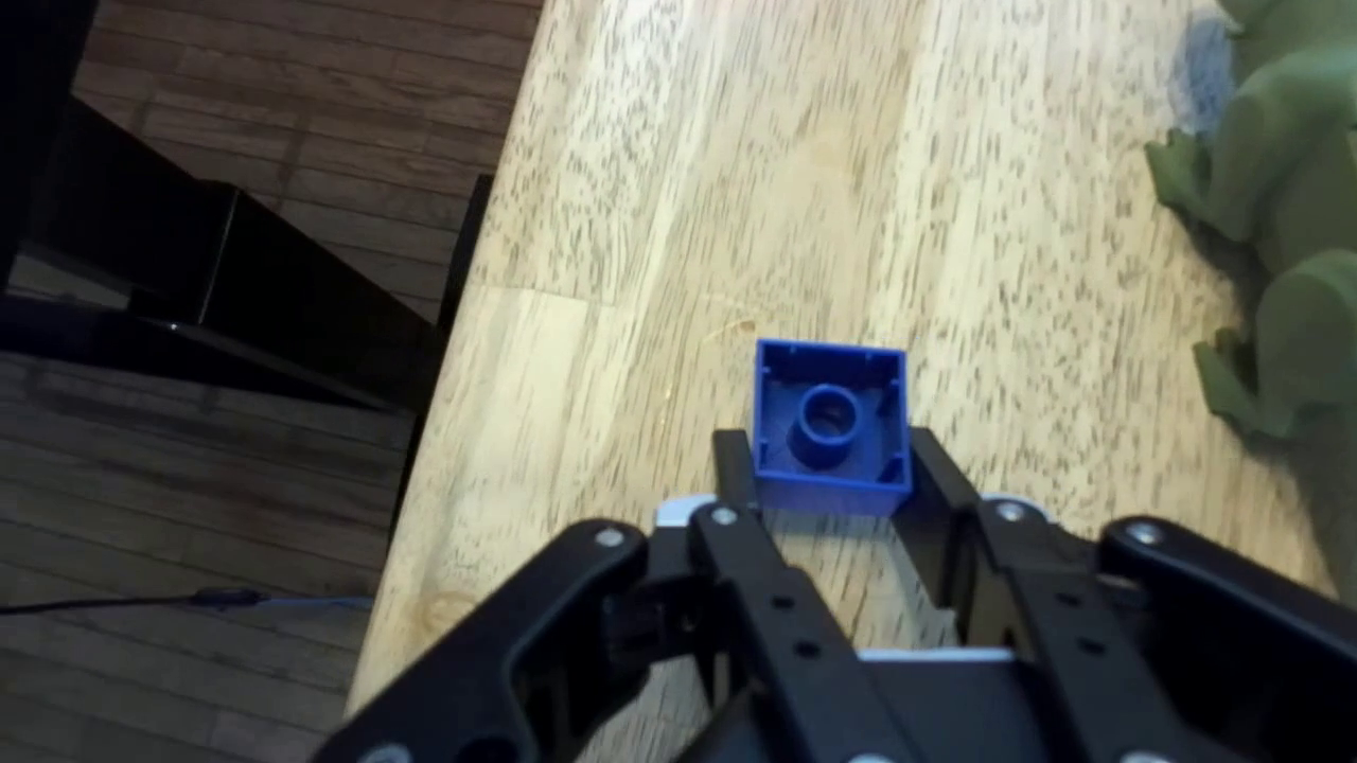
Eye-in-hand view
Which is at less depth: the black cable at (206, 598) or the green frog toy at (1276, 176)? The green frog toy
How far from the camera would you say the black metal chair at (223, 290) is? 518 millimetres
